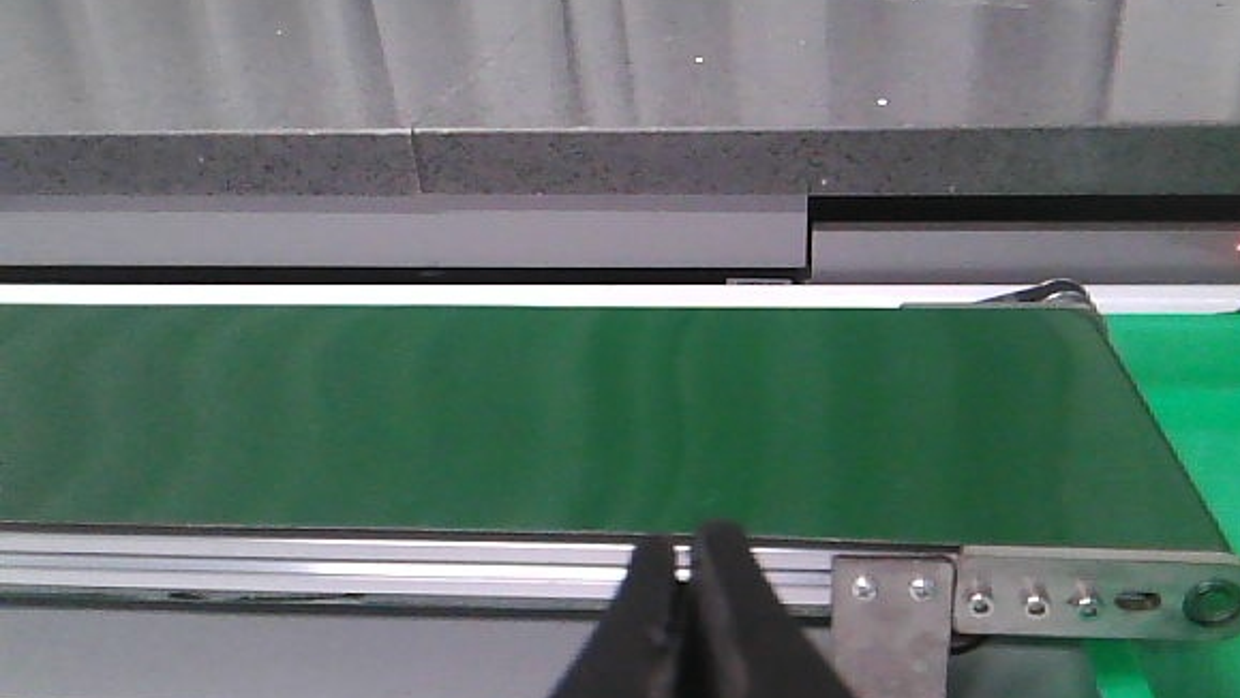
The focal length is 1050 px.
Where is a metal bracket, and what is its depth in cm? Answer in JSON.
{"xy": [891, 602], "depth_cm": 29.7}
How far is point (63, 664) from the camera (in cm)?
36.2
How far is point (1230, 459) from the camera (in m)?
0.442
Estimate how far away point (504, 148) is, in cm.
58.6
